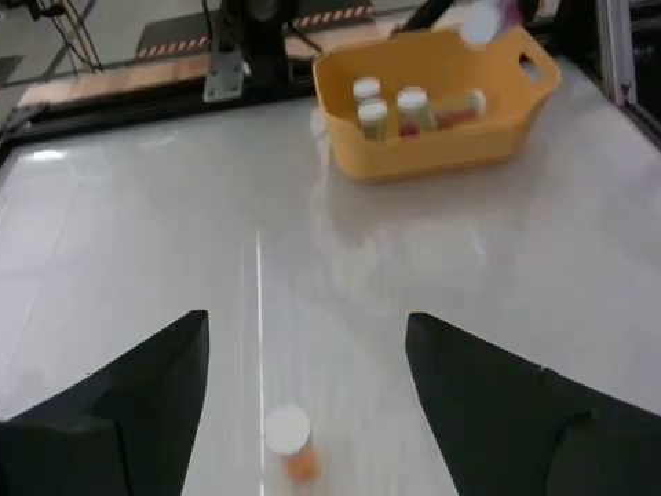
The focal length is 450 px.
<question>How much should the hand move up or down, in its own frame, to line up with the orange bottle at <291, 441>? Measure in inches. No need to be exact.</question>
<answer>down 5 in</answer>
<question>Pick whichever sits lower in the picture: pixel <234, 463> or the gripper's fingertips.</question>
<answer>pixel <234, 463></answer>
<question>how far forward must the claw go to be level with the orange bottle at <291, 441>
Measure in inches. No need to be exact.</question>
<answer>4 in</answer>
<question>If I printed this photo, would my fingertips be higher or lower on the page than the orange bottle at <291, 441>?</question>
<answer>higher</answer>
